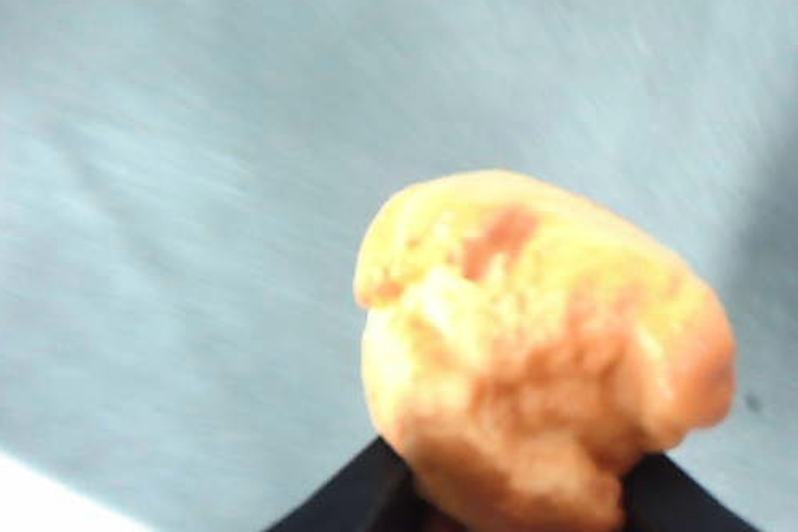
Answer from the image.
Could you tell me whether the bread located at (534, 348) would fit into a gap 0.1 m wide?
yes
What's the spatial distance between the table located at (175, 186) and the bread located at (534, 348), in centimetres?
Straight line: 29.2 cm.
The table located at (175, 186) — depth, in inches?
Somewhere near 13.0 in.
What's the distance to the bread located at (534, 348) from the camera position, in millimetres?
Approximately 85 mm.
